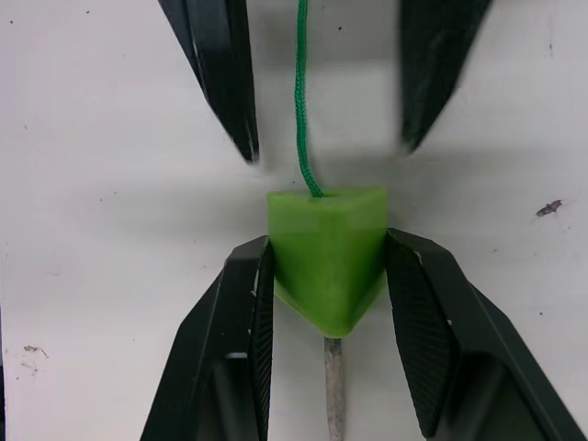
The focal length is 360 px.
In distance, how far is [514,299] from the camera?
100 millimetres

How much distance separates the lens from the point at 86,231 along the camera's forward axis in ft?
0.364

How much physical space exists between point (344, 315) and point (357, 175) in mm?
41

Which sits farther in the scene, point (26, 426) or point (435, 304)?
point (26, 426)

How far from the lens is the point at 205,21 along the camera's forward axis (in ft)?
0.227

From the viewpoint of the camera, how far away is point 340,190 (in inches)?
3.86

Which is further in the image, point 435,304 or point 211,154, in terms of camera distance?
point 211,154

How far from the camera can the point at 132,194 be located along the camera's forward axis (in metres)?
0.109

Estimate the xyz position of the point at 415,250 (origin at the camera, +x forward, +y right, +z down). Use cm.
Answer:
(7.7, 2.6, 0.7)

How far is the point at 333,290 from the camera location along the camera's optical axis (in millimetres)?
79

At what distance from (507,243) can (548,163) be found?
25 millimetres

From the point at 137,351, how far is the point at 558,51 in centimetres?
14.9

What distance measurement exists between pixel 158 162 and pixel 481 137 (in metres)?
0.094

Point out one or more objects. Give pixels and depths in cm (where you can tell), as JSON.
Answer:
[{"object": "lime green block", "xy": [326, 216], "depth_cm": 7.7}, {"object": "green lace", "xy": [300, 93]}]

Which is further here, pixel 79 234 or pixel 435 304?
pixel 79 234

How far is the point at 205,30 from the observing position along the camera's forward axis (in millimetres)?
70

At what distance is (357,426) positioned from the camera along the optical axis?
3.95 inches

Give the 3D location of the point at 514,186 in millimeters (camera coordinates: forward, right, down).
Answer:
(100, 62, -8)
